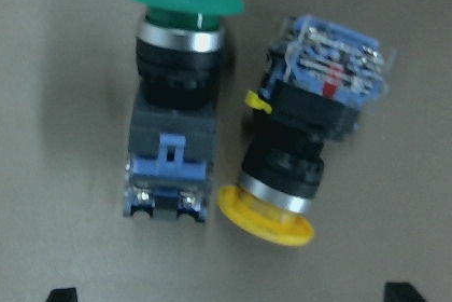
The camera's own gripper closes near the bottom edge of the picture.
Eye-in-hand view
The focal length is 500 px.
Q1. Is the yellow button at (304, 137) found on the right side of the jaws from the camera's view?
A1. yes

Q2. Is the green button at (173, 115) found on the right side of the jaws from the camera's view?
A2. no

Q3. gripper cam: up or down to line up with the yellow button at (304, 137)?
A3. up

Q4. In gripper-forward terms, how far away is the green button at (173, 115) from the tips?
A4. 2.7cm

